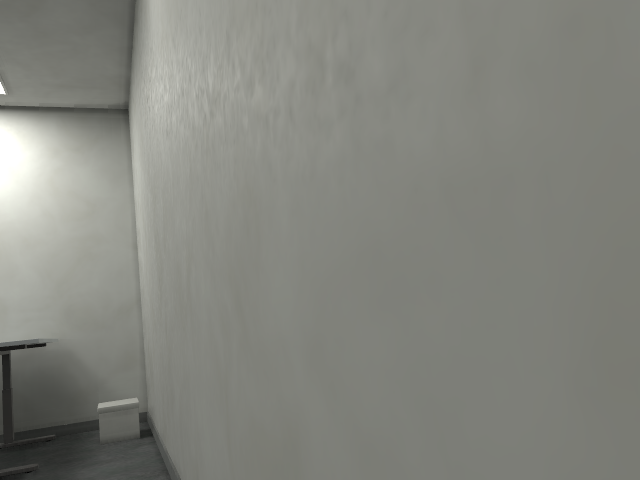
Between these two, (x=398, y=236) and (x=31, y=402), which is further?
(x=31, y=402)

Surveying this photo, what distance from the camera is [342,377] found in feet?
2.021

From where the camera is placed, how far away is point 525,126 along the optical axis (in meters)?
0.329

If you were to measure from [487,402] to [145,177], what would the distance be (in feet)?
10.675

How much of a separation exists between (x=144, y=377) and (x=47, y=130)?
2230 mm

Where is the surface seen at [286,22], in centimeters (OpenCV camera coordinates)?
(-4.4, -28.8, 72.9)

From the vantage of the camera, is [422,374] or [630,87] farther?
[422,374]

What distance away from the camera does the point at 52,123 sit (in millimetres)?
4665

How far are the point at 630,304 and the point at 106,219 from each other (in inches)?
190.61

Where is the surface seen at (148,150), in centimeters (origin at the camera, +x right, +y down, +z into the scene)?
(-94.4, -49.3, 303.4)

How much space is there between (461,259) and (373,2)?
0.257 metres

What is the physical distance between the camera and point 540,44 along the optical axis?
314 millimetres

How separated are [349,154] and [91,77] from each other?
13.947 feet

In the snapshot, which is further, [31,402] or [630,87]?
[31,402]

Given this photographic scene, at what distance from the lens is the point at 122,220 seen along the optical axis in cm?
473.2

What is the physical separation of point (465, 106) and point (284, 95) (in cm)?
41.4

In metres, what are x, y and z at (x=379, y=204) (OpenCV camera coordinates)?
(0.055, -0.033, 0.510)

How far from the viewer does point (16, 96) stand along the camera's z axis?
4.421m

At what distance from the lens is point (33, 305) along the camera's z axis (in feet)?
14.398

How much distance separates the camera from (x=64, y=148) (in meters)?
4.665

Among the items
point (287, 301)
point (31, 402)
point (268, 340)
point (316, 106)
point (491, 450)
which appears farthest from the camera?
point (31, 402)

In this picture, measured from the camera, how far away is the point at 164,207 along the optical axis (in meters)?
2.379

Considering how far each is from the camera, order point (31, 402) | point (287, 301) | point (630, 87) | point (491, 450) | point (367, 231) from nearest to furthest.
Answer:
1. point (630, 87)
2. point (491, 450)
3. point (367, 231)
4. point (287, 301)
5. point (31, 402)
